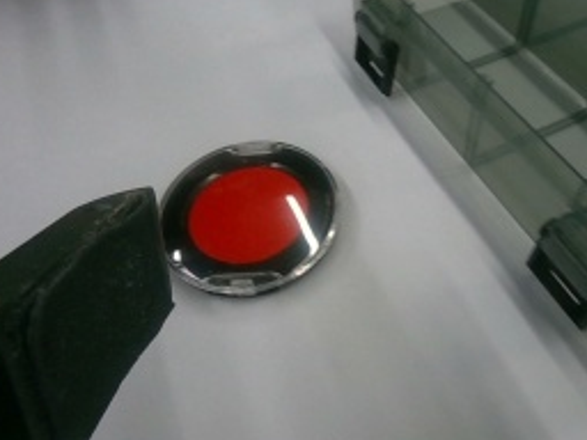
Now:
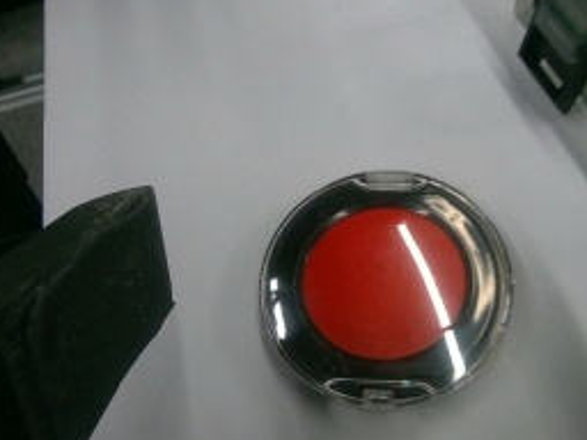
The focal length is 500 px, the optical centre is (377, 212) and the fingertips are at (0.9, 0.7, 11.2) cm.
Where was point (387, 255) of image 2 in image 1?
[252, 198]
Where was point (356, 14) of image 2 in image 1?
[236, 40]
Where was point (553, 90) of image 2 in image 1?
[378, 80]
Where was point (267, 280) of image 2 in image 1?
[162, 223]
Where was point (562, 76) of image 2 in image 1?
[382, 69]
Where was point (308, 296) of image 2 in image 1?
[193, 230]
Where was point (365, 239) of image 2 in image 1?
[236, 189]
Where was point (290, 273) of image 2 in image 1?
[178, 217]
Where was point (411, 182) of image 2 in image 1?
[270, 147]
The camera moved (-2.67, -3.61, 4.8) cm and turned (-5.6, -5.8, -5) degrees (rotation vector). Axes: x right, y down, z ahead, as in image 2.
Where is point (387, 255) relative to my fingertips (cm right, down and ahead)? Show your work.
Match in image 1: (252, 198)
Lens distortion: small
Corrected for the turn = (252, 198) rotated by (5.6, 5.8, 5) degrees = (308, 141)
Parallax in y = 141 - 255 = -114 px
Pixels from centre = 141 - 212 = -71 px
Depth = (focal length × move down - pixels from centre × move ahead) / parallax = (500 × (-3.61) - (-71) × 4.8) / (-114) = (-1805 - (-340.8)) / (-114) = -1464.2 / (-114) = 12.8 cm
Right of the camera = (x - centre x) × depth / focal length = (387 - 377) × 12.8 / 500 = 0.3 cm
Down from the camera = (y - centre y) × depth / focal length = (255 - 212) × 12.8 / 500 = 1.1 cm
Offset = (right, down, depth) - fingertips = (0.3, 1.1, 12.8) - (0.9, 0.7, 11.2) = (-0.6, 0.4, 1.6) cm
If I closed now, would that point be between the fingertips? maybe
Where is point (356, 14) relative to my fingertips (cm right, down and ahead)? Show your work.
Match in image 1: (236, 40)
Lens distortion: small
Corrected for the turn = (236, 40) rotated by (5.6, 5.8, 5) degrees = (303, -22)
Parallax in x = 303 - 356 = -53 px
Pixels from centre = 303 - 377 = -74 px
Depth = (focal length × move right - pixels from centre × move ahead) / parallax = (500 × (-2.67) - (-74) × 4.8) / (-53) = (-1335 - (-355.2)) / (-53) = -979.8 / (-53) = 18.5 cm
Right of the camera = (x - centre x) × depth / focal length = (356 - 377) × 18.5 / 500 = -0.8 cm
Down from the camera = (y - centre y) × depth / focal length = (14 - 212) × 18.5 / 500 = -7.3 cm
Offset = (right, down, depth) - fingertips = (-0.8, -7.3, 18.5) - (0.9, 0.7, 11.2) = (-1.7, -8.0, 7.3) cm
If I closed now, would that point be between the fingertips? no
